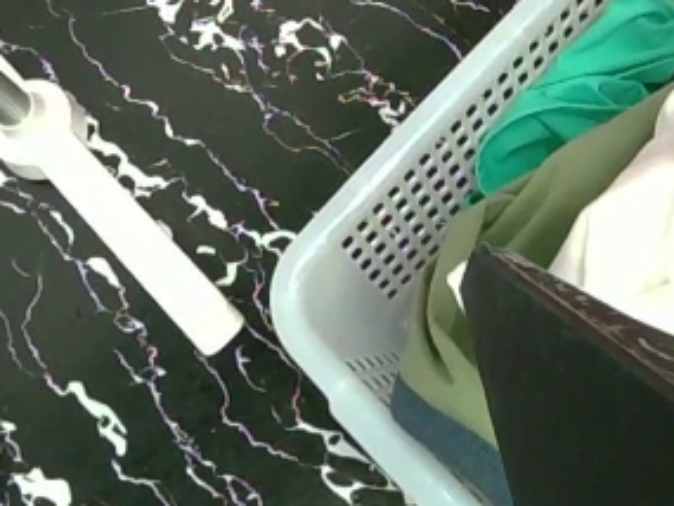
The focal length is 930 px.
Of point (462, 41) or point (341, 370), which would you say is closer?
point (341, 370)

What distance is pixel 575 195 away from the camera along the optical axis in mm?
388

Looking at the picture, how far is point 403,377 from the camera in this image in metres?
0.387

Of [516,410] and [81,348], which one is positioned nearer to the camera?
[516,410]

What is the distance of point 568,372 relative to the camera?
116 mm

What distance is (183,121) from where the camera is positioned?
1.822 feet

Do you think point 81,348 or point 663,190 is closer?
point 663,190

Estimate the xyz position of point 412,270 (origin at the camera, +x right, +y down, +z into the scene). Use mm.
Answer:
(37, 8, 486)

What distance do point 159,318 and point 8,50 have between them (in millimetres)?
217

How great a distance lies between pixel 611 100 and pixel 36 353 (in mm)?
345

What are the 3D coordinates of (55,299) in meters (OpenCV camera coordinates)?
(-0.169, 0.028, 0.544)

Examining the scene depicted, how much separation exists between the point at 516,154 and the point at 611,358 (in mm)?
357

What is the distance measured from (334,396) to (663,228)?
14.9cm

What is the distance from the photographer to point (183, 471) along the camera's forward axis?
509 mm

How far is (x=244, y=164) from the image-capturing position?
54.2cm

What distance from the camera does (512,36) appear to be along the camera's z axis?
417 millimetres

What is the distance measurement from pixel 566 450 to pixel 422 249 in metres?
0.362

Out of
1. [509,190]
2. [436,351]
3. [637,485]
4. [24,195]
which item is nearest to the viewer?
[637,485]

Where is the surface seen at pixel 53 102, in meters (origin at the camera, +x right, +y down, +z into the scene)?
(-0.172, -0.091, 0.539)

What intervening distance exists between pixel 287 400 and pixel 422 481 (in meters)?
0.142

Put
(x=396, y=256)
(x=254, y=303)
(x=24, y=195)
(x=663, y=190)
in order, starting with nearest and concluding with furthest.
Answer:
1. (x=663, y=190)
2. (x=396, y=256)
3. (x=254, y=303)
4. (x=24, y=195)

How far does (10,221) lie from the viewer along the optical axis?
560 mm

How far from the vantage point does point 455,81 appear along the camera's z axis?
41.8 centimetres
